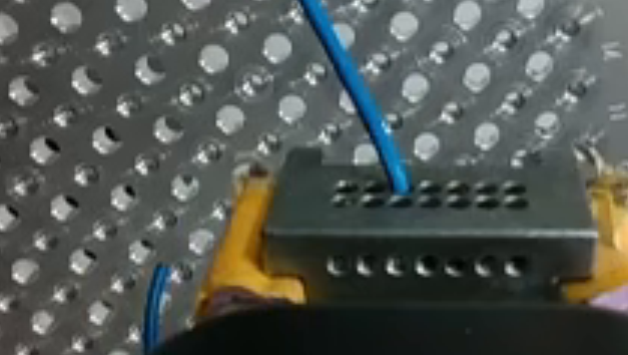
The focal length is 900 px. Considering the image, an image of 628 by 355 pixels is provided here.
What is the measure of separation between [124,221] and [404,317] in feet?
0.835

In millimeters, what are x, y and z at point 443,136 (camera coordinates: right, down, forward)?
(46, -14, 319)

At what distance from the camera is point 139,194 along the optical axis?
0.331 metres

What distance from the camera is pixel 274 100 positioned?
12.65 inches

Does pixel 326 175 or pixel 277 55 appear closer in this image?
pixel 326 175

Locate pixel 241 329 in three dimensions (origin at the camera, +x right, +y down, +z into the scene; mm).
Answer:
(-7, 15, 90)

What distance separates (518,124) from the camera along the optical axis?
0.314 m

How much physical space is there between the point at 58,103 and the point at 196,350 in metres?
0.237

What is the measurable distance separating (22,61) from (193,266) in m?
0.093

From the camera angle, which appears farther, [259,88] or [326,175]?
[259,88]

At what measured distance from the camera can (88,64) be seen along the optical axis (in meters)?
0.310

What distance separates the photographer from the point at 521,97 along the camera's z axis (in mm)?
311

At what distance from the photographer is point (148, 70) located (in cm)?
31.6

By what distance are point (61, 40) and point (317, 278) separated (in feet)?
0.688

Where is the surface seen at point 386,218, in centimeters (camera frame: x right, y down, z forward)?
(0.9, 0.5, 11.8)

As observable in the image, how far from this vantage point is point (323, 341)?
0.286 feet

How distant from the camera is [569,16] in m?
0.299

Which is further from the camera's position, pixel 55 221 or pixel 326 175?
pixel 55 221

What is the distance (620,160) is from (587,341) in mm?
248

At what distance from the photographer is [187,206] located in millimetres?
337
